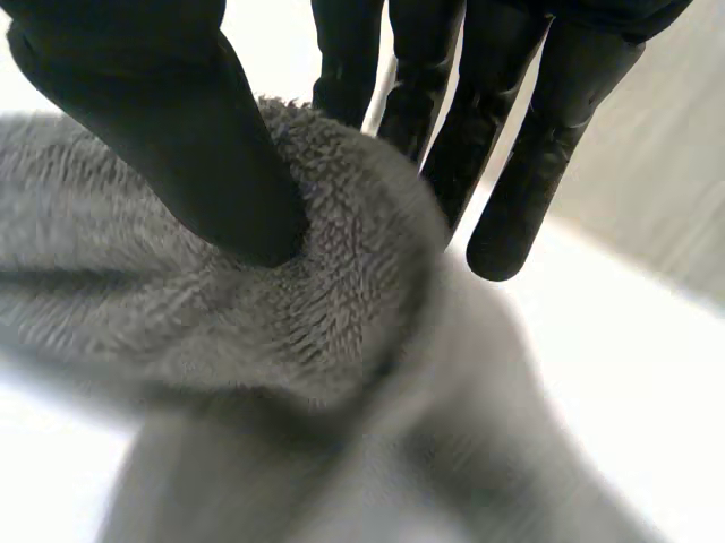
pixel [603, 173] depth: 24.2 in.
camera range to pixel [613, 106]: 23.4 in.
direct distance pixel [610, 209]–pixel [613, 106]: 5.4 in.
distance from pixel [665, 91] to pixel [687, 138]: 2.6 in.
